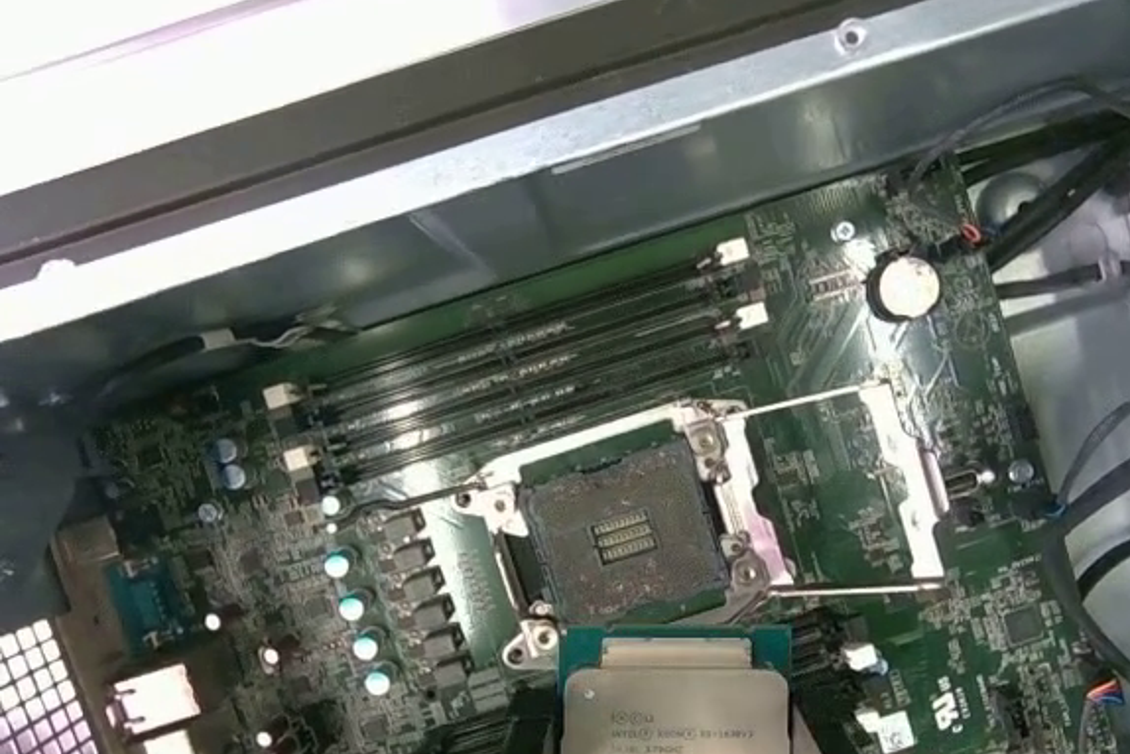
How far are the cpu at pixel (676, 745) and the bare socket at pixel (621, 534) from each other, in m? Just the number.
0.121
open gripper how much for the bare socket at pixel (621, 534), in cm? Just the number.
6.2
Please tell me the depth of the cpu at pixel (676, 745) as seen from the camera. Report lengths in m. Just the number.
0.142
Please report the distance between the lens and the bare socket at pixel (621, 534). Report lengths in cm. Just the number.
26.0
